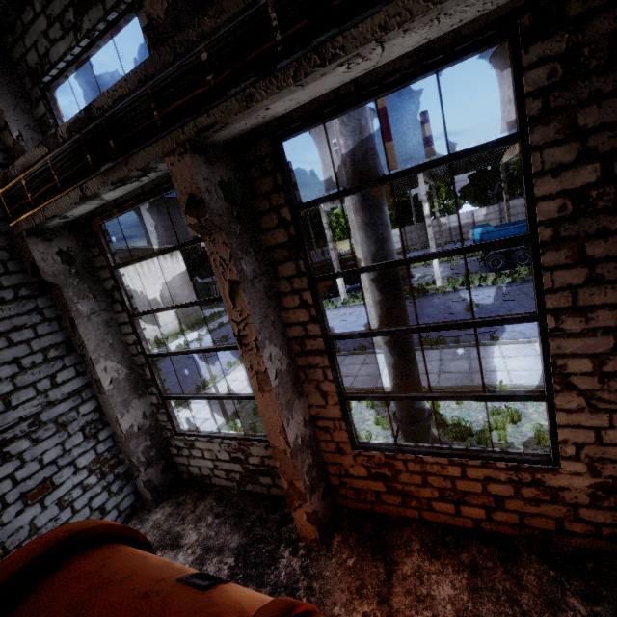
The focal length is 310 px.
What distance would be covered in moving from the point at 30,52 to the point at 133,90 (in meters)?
3.94

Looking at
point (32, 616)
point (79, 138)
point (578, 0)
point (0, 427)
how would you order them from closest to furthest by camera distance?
1. point (578, 0)
2. point (32, 616)
3. point (79, 138)
4. point (0, 427)

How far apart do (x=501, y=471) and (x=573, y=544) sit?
4.33 feet

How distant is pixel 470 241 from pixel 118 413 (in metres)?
43.2

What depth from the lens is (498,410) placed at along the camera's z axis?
25.6 ft

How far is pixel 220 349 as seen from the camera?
596 centimetres

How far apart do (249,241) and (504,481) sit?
5038 mm

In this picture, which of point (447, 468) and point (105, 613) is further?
point (447, 468)

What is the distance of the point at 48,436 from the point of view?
5.93 meters

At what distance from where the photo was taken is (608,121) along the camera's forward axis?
9.56 feet

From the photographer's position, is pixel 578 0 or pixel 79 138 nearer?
pixel 578 0

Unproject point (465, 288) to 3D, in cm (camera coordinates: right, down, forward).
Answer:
(994, -125, 1958)

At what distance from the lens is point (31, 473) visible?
563 cm

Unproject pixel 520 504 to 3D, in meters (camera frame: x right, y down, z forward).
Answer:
(3.02, 2.80, 4.40)

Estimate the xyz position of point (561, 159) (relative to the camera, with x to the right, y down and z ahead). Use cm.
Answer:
(257, -151, 313)

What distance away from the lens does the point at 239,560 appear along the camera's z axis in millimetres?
5402

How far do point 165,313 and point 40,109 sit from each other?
971 inches

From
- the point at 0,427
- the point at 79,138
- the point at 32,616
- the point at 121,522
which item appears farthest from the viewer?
the point at 121,522

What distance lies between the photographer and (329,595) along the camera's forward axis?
4527mm

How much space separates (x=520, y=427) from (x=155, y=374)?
339 inches

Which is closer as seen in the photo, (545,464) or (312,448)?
(545,464)

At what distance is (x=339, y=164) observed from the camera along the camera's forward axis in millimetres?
12391

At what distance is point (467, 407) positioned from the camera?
27.8 ft
